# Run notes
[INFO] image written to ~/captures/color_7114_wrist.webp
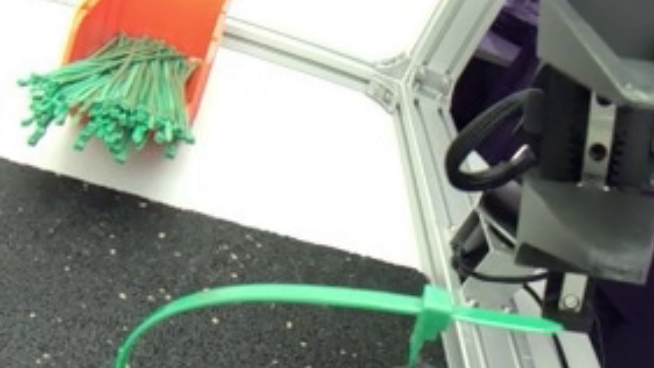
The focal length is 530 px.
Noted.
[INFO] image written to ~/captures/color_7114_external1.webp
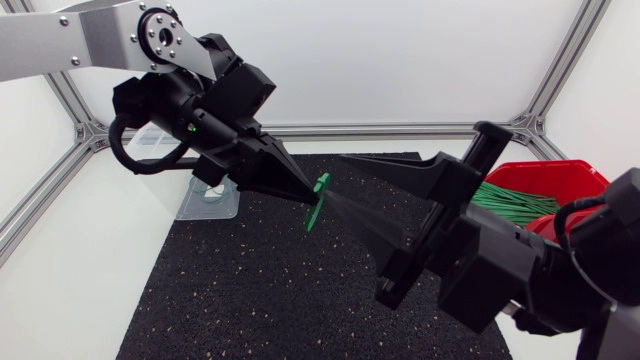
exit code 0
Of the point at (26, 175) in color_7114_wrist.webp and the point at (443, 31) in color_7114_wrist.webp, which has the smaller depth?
the point at (26, 175) in color_7114_wrist.webp

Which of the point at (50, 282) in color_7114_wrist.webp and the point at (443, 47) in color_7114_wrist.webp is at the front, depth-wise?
the point at (50, 282) in color_7114_wrist.webp

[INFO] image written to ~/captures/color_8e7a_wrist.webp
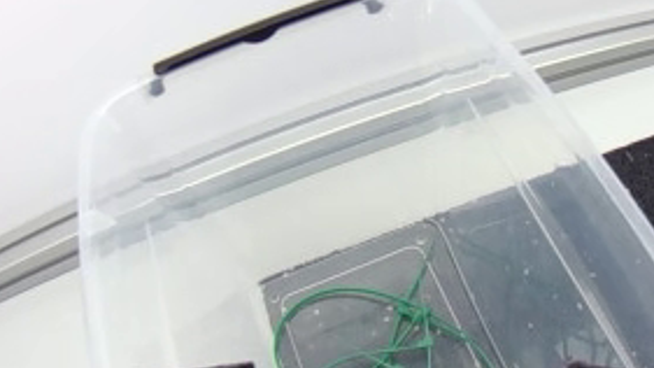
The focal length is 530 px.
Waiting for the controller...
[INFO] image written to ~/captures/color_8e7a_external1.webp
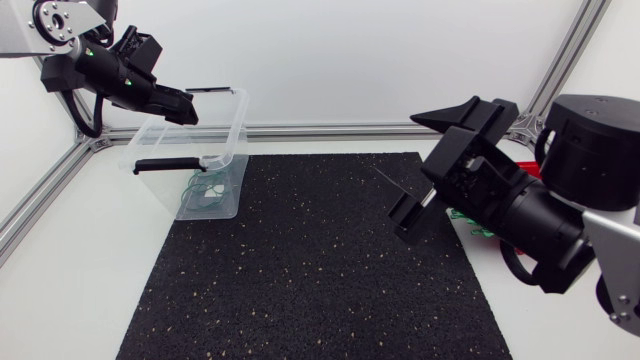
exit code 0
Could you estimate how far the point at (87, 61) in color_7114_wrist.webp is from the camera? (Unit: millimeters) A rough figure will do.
467 millimetres

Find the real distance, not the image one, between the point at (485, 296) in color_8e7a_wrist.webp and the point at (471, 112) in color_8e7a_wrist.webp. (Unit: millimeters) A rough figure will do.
128 millimetres

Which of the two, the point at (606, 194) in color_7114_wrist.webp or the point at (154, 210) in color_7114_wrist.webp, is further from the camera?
the point at (154, 210) in color_7114_wrist.webp

